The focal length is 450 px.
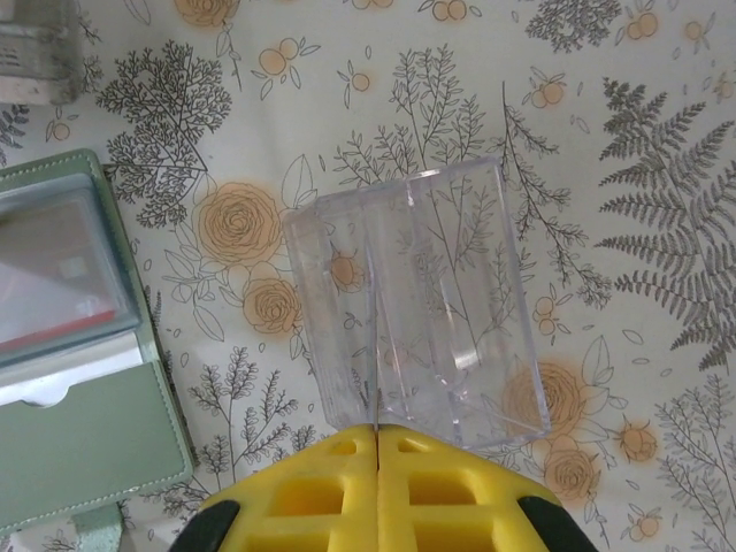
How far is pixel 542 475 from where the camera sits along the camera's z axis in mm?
227

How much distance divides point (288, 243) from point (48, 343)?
0.378ft

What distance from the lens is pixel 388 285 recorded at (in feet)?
0.708

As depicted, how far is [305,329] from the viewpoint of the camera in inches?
8.49

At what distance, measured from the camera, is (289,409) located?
21.7 cm

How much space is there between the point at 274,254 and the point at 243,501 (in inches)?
6.27

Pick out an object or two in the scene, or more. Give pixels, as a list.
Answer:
- clear box (414, 299)

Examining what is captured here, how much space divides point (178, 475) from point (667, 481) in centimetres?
24.7

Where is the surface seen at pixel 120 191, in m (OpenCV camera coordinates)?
(-0.117, -0.039, 0.207)

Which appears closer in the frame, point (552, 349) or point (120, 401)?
point (120, 401)

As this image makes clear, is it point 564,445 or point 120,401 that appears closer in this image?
point 120,401

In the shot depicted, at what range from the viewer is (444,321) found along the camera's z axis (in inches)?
8.65

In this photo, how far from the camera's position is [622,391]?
0.229 metres

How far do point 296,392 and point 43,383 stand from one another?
0.374ft

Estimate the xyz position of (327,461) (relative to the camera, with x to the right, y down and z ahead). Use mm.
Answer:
(-7, 31, 74)

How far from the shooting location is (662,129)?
0.736ft

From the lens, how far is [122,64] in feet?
0.673
